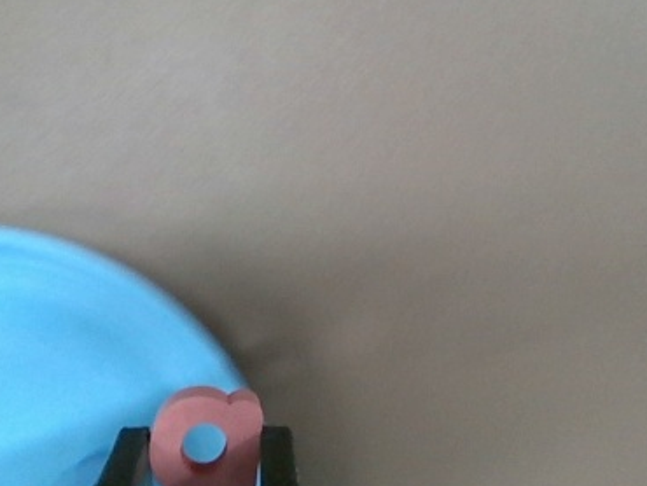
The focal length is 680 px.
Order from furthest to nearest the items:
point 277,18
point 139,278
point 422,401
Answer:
point 422,401, point 277,18, point 139,278

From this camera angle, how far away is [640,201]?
263 mm

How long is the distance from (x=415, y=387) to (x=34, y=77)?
0.17 metres

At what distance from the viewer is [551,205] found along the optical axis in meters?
0.26

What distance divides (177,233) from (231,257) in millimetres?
20

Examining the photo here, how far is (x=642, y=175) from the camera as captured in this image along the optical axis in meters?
0.26

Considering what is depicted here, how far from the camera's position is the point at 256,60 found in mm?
229

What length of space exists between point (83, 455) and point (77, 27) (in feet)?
0.47

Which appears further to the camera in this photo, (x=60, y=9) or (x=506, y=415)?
(x=506, y=415)

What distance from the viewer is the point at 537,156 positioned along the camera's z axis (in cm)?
25.3

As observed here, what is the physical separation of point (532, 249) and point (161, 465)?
0.525 feet

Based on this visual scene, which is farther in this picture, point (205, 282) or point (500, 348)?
point (500, 348)

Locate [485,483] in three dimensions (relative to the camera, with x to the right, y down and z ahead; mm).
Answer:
(58, 87, 258)

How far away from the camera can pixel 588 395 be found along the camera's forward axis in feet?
0.86

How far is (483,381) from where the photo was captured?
25.5cm

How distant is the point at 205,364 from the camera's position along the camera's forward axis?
211 millimetres

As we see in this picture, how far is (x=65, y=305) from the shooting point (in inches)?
8.34

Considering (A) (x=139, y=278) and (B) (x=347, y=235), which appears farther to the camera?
(B) (x=347, y=235)

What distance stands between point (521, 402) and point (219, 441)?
13.9cm

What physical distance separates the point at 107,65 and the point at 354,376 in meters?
0.14

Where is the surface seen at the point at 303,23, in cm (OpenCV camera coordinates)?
(-0.7, -7.6, 23.2)

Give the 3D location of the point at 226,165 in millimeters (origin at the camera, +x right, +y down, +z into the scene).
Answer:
(-34, -27, 230)

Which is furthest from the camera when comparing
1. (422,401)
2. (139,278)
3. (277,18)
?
(422,401)
